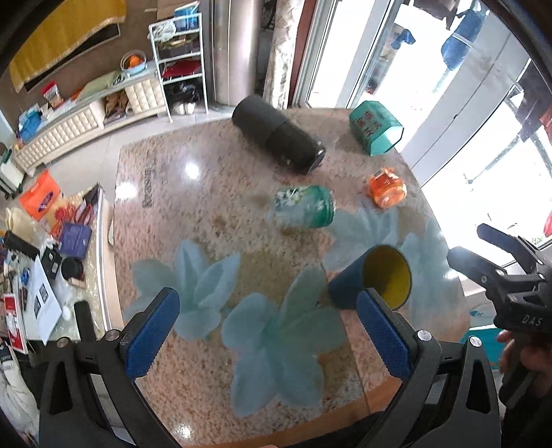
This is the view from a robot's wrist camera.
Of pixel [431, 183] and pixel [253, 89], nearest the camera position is pixel [431, 183].
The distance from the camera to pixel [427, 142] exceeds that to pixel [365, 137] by 22.7 cm.
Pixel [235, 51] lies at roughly 107.3 cm from the camera.
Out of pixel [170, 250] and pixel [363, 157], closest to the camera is pixel [170, 250].
